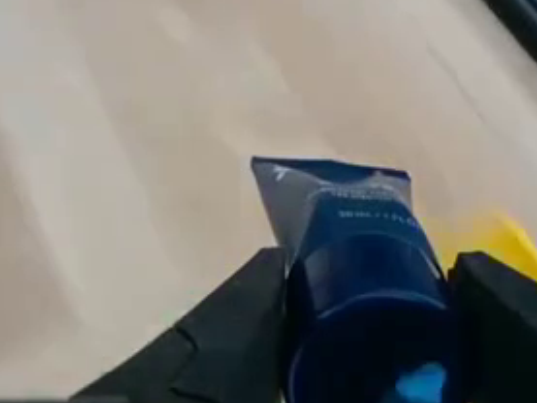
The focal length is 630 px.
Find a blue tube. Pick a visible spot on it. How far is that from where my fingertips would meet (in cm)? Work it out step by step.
Where the fingertips would meet: pixel (365, 274), depth ≈ 10.9 cm
Blue tube: pixel (351, 299), depth ≈ 8.3 cm
Forward = object depth - fingertip depth = 8.3 - 10.9 = -2.6 cm
Right of the fingertips ≈ -0.4 cm
Down from the fingertips ≈ -0.1 cm
Distance = √(forward² + right² + down²) = √((-2.6)² + (-0.4)² + (-0.1)²) = 2.6 cm
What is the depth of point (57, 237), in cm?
26.6
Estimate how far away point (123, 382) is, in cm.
6.2
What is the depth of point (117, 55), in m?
0.322
